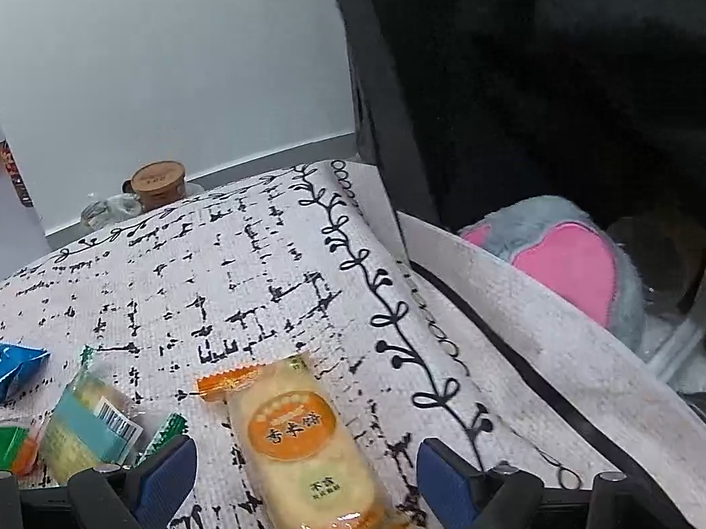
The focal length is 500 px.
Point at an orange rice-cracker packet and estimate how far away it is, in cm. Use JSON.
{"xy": [329, 507], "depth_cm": 15.3}
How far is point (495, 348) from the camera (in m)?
0.211
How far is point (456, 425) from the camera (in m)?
0.167
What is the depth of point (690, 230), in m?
0.214
